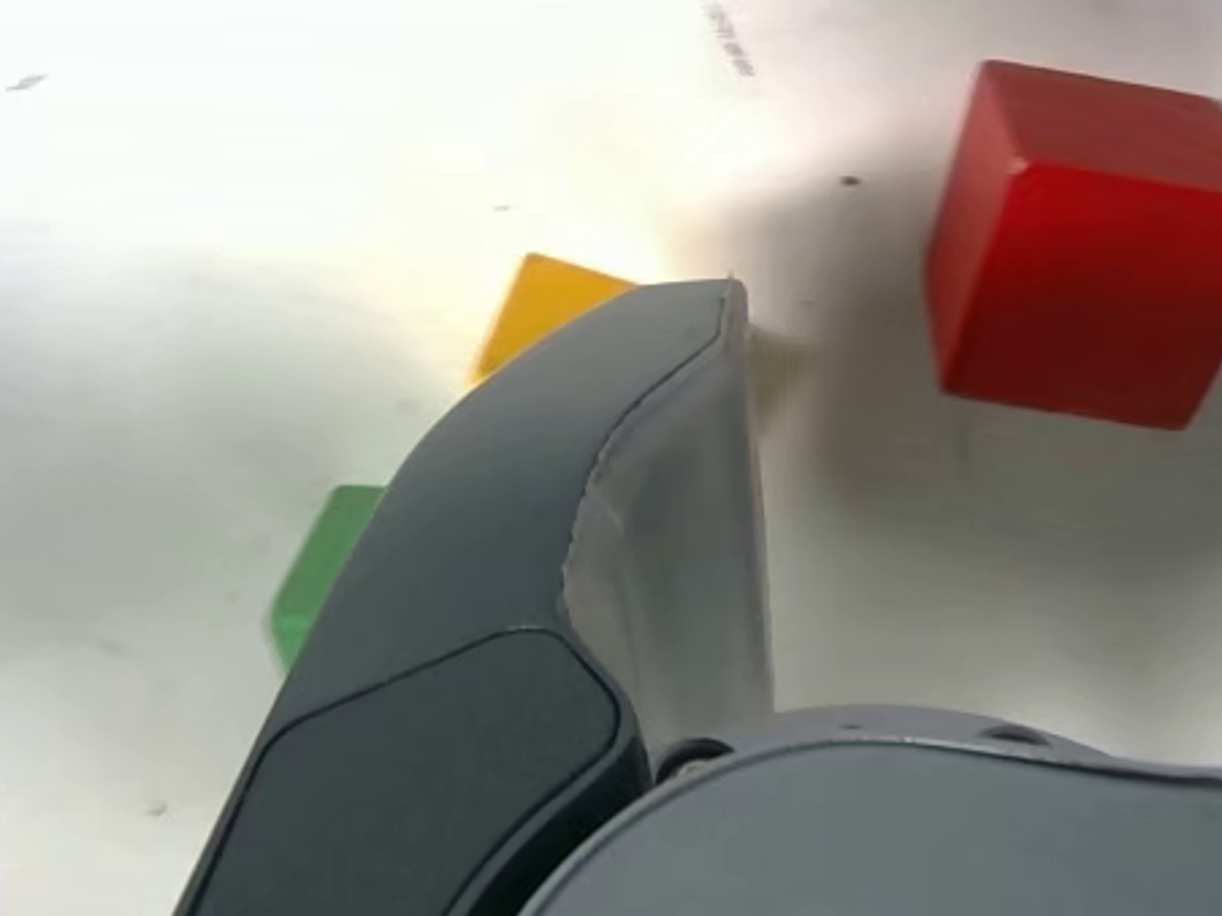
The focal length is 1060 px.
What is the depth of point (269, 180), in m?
0.19
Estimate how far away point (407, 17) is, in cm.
17.3
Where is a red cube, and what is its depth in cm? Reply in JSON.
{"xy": [1101, 242], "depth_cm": 14.5}
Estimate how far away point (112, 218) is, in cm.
19.8
